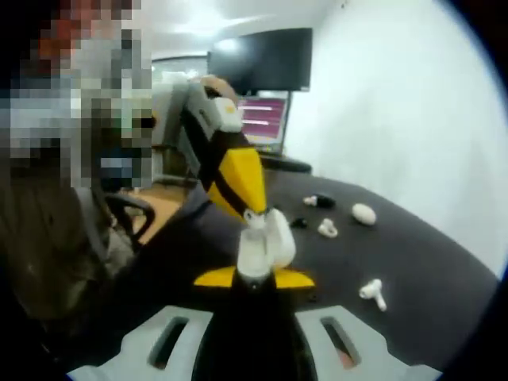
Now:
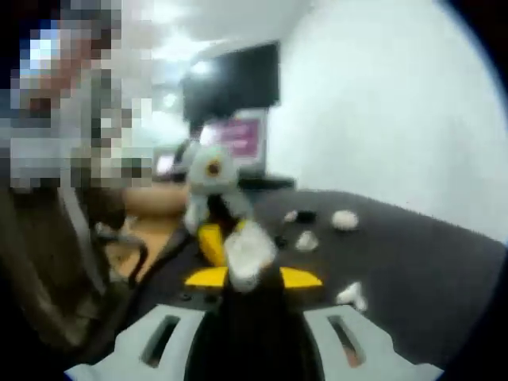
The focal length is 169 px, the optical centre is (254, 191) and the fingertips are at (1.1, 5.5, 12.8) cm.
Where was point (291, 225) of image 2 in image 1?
[311, 209]
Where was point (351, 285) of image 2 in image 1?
[372, 281]
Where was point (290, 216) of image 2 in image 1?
[309, 200]
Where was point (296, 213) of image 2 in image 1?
[315, 198]
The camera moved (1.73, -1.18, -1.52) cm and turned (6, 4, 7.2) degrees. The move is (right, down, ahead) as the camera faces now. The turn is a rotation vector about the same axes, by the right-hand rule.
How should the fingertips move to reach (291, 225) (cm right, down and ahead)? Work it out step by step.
Match in image 1: (311, 209)
Lens distortion: too large to triangulate
Depth: about 33.2 cm
Right of the camera: about 7.7 cm
Down from the camera: about 6.9 cm
Offset = (right, down, depth) - fingertips = (7.7, 6.9, 33.2) - (1.1, 5.5, 12.8) = (6.6, 1.4, 20.4) cm
Would closing now pinch that exact spot? no
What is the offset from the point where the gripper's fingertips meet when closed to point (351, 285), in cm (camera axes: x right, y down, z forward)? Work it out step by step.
Match in image 1: (372, 281)
Lens distortion: too large to triangulate
Depth: about 12.5 cm
Right of the camera: about 9.4 cm
Down from the camera: about 9.2 cm
Offset = (right, down, depth) - fingertips = (9.4, 9.2, 12.5) - (1.1, 5.5, 12.8) = (8.3, 3.7, -0.3) cm
Would closing now pinch that exact spot? no
